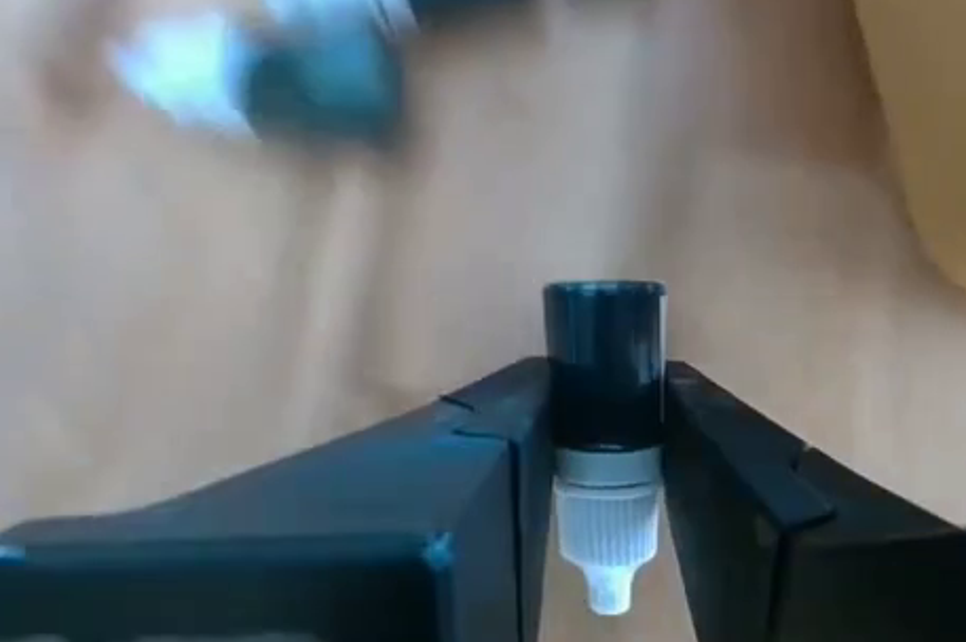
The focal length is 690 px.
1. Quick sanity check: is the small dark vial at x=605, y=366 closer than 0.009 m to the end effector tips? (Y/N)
N
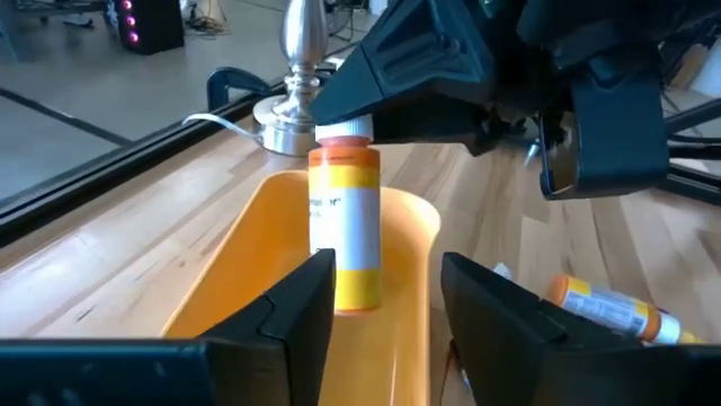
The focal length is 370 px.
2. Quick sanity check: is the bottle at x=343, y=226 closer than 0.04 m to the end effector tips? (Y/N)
N
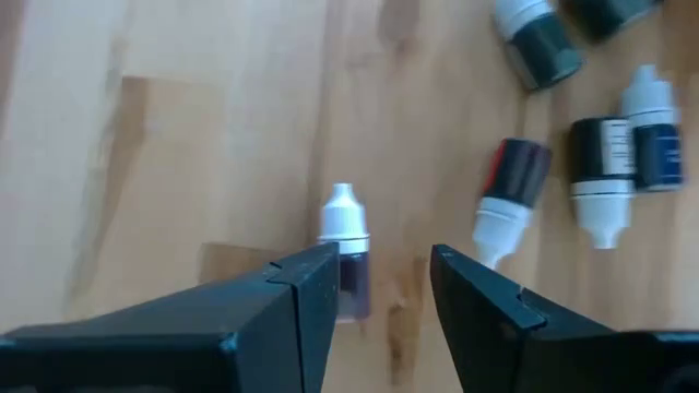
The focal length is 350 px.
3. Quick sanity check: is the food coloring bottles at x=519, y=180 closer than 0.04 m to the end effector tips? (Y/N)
N
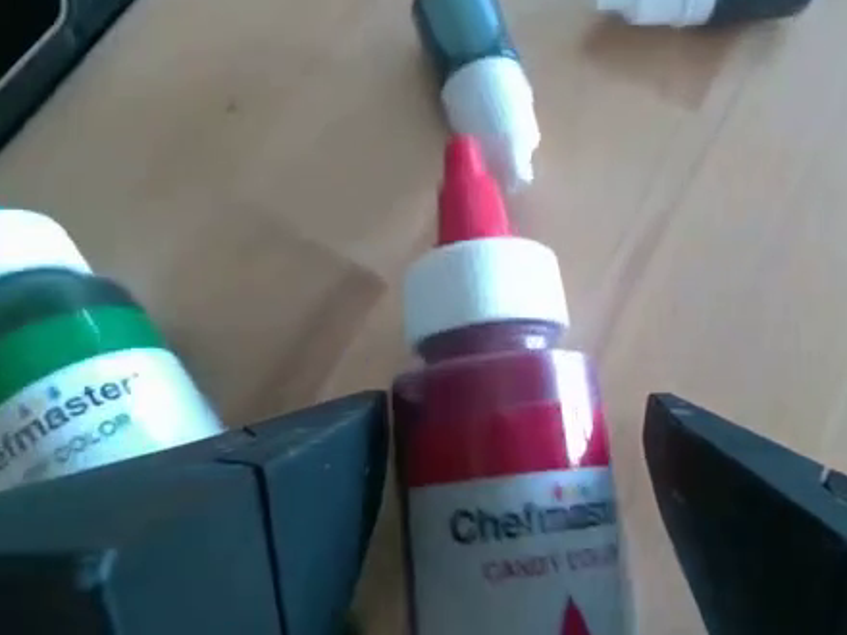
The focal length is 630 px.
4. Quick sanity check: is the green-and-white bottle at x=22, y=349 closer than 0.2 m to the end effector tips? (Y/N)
Y
